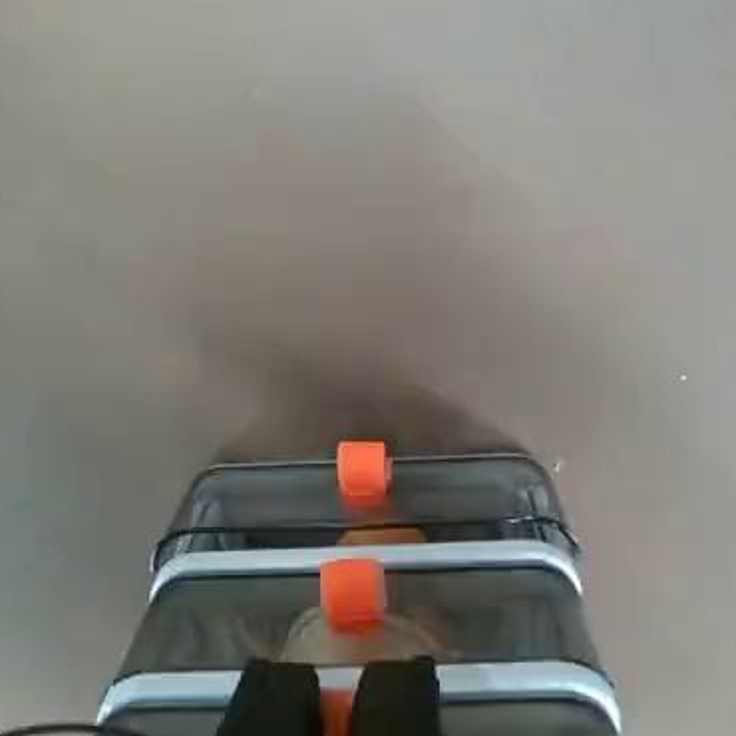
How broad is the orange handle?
1.7 cm
